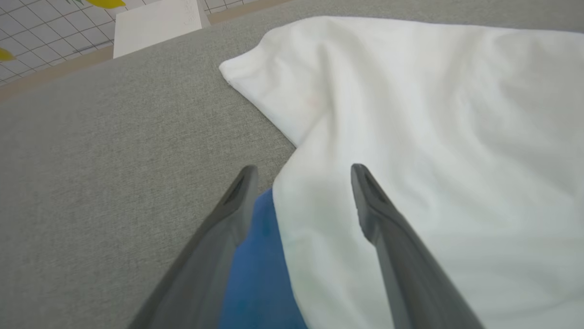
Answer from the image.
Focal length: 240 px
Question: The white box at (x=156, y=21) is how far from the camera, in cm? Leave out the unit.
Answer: 56

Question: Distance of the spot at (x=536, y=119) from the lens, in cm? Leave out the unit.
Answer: 15

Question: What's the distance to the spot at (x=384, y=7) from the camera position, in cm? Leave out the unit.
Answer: 20

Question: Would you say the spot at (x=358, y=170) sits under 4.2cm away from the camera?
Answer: No.

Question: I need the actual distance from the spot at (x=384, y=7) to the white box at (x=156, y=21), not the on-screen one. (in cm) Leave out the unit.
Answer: 59

